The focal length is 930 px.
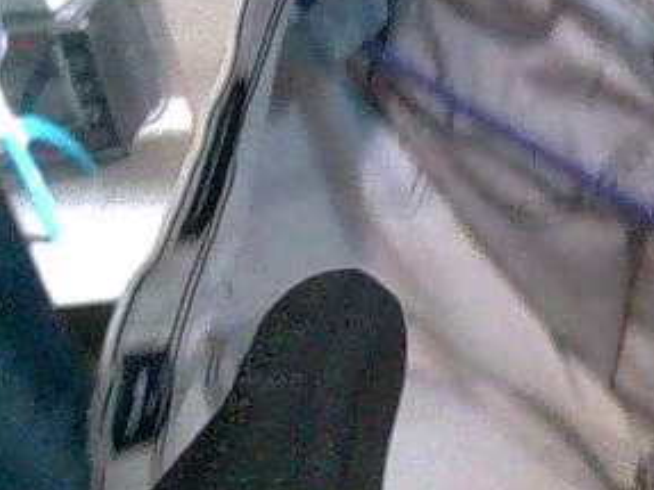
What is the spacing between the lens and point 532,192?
32.3 centimetres

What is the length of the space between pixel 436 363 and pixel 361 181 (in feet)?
0.27

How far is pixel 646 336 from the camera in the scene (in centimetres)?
29.4

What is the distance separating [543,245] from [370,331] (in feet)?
0.83

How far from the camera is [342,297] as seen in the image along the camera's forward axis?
0.10 metres

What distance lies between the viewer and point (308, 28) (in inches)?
13.83

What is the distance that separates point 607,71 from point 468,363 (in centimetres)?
14.0

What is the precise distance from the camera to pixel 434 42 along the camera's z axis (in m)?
0.34

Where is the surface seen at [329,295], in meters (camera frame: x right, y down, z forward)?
(0.001, 0.005, 0.096)

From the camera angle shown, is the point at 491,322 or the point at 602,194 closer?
the point at 602,194

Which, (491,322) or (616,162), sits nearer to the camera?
(616,162)

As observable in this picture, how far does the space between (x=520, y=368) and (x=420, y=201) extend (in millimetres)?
79

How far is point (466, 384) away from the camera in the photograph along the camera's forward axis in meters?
0.37

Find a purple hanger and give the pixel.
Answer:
[600, 188]

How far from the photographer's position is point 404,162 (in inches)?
14.88

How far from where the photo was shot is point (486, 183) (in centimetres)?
34.3

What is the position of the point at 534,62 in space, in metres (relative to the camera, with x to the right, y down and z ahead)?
(0.069, -0.061, 0.301)

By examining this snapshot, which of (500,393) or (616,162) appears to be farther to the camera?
(500,393)
